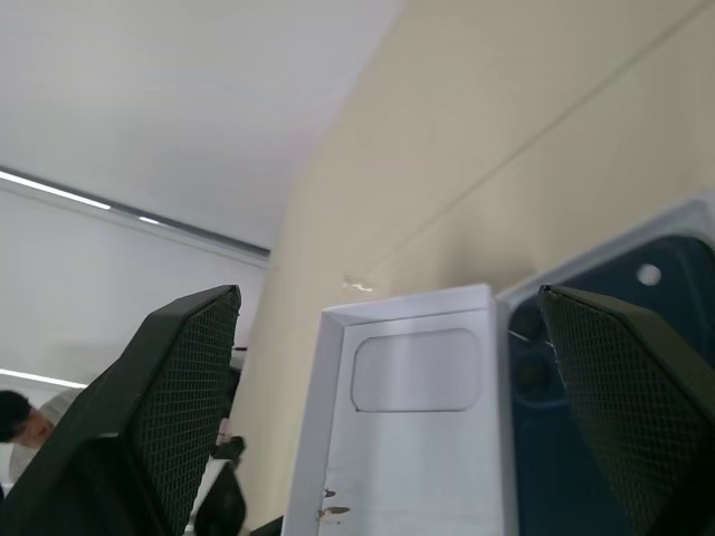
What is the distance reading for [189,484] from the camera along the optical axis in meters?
0.071

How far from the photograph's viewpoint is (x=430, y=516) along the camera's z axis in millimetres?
179

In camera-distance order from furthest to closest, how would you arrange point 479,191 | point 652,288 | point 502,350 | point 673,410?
point 479,191
point 502,350
point 652,288
point 673,410

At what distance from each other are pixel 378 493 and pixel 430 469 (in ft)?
0.105

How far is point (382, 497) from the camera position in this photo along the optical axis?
0.658 ft

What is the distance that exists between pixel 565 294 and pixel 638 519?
0.136 feet

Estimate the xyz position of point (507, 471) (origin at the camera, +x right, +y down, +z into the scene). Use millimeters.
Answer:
(55, 73, 156)

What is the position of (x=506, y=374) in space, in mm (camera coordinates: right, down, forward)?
(60, 42, 170)

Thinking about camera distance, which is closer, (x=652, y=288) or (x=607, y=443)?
(x=607, y=443)

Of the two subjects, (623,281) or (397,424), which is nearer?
(623,281)

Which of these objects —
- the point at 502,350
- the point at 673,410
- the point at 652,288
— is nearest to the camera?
the point at 673,410

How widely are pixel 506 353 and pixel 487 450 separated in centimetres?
3.8

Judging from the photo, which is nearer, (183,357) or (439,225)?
(183,357)

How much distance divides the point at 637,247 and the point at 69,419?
0.492 ft

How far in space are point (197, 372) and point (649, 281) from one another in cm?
12.6

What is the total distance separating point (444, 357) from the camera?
20.4cm

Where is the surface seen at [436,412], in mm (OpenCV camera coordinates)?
(38, 65, 197)

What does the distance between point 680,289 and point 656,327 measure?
0.207 feet

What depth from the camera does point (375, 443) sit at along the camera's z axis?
8.46 inches

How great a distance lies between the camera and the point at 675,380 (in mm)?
61

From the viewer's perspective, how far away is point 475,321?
7.75 inches

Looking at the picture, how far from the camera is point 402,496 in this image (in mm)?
193

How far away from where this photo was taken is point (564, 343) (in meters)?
0.090
